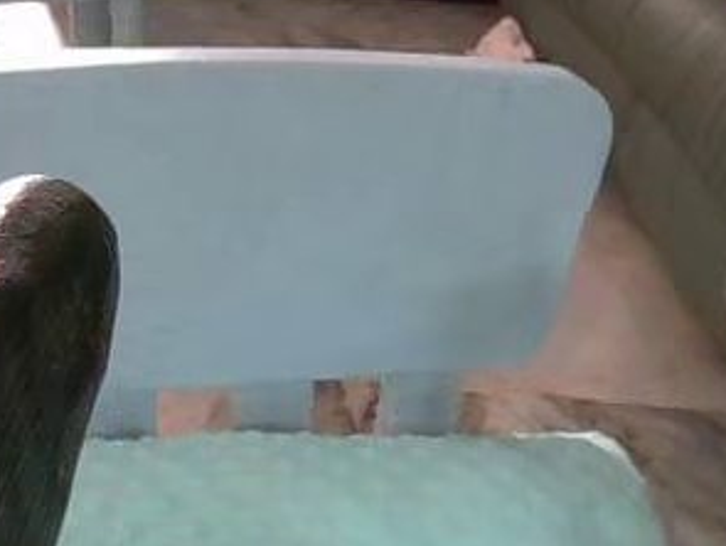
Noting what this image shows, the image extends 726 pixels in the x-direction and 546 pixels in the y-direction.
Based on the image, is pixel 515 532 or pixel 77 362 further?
pixel 515 532

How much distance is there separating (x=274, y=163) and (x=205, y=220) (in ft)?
0.163

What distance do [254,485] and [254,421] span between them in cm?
10.8

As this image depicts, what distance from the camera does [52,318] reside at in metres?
0.084

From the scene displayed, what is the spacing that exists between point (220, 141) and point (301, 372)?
0.518 feet

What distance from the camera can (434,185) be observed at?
0.581 meters

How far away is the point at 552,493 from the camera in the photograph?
571 mm

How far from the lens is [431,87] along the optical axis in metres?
0.555

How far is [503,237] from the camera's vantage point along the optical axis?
0.607 metres

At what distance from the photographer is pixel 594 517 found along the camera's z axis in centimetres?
56.3

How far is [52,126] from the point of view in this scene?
51.7 cm

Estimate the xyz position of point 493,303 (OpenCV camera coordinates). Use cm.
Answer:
(8.1, 1.8, 62.8)

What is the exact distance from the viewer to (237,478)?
53.6 centimetres

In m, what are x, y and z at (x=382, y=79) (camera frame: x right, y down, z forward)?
(0.011, -0.107, 0.548)

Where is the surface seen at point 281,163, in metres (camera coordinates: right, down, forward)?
(-0.045, -0.061, 0.554)

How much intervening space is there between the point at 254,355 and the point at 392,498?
0.410 feet

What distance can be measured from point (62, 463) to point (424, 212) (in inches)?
19.91

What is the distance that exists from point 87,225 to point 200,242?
47.0 cm

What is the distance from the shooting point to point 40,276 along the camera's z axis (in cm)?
8.4
